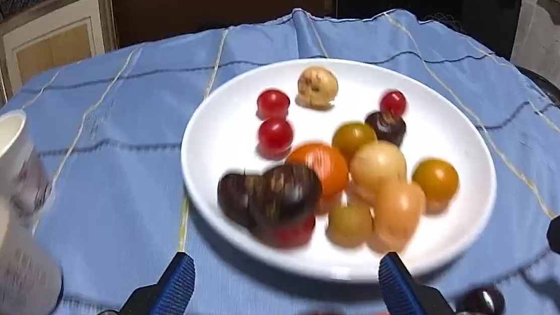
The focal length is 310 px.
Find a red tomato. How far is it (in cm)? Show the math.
Position in the image: (271, 102)
Endpoints: (257, 104), (289, 104)
Apparent size = 289 − 257 = 32 px
Real size ≈ 3.0 cm
Distance = focal length × real size / apparent size = 310 × 3.0 / 32 = 29.1 cm
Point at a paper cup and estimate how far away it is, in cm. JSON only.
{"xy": [22, 180], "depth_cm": 18.8}
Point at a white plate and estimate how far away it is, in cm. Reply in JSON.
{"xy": [218, 143], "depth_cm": 25.8}
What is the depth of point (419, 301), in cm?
8.2
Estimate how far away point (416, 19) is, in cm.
50.6
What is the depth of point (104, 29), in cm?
93.1
